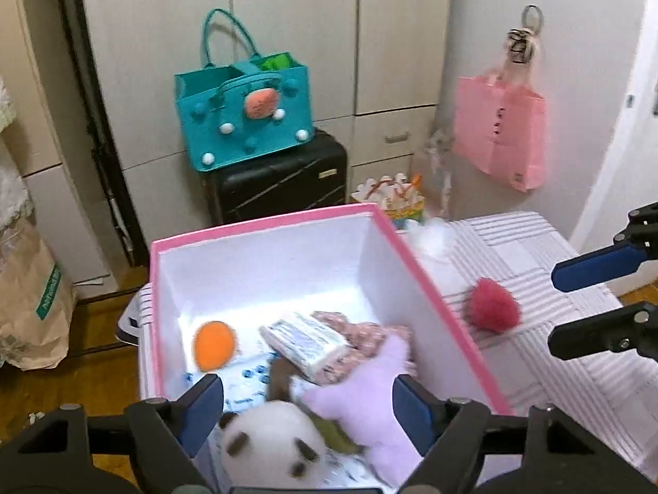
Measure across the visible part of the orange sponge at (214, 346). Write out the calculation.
Physical span ~ 3.7 cm
Endpoints: (193, 346), (235, 346)
Span in the image = 235 - 193 = 42 px
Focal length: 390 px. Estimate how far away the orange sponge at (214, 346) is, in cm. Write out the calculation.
Depth = focal length * physical span / span in the image = 390 * 3.7 / 42 = 34.4 cm
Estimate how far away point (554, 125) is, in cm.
78.7
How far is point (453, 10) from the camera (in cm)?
95.9
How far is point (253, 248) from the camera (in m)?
0.348
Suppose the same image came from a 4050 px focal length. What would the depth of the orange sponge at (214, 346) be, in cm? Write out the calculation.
Depth = focal length * physical span / span in the image = 4050 * 3.7 / 42 = 356.8 cm
